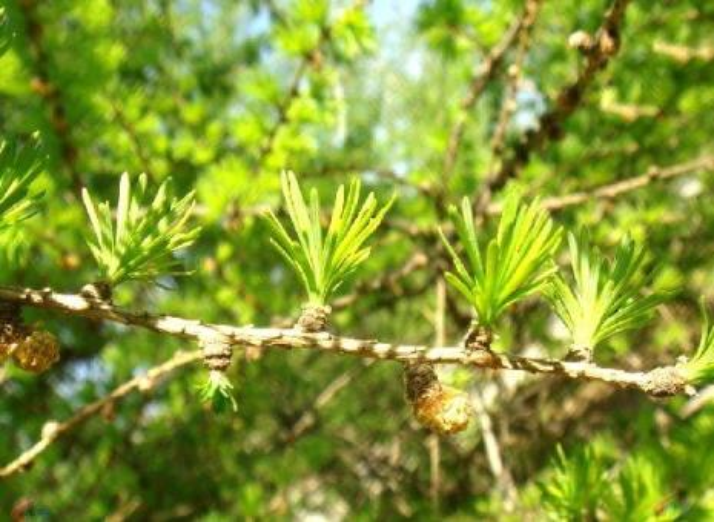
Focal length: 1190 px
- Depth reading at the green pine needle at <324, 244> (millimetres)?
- approximately 188 mm
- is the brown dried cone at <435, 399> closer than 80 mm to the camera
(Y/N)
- N
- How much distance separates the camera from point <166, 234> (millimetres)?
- approximately 194 mm
